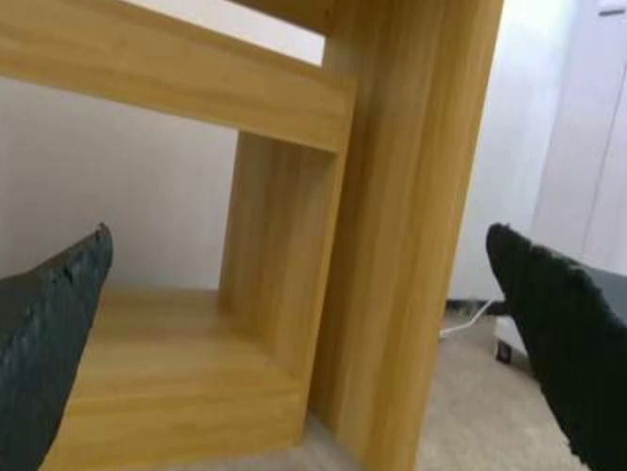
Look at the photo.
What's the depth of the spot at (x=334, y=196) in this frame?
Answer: Around 71.2 cm.
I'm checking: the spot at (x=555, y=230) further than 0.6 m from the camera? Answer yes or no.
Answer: Yes.
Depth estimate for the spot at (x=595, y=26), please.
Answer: Around 123.4 cm.
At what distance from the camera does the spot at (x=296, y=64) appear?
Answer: Around 64.1 cm.
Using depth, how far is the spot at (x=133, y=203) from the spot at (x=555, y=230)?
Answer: Around 107.9 cm.
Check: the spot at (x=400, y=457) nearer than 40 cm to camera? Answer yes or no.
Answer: No.
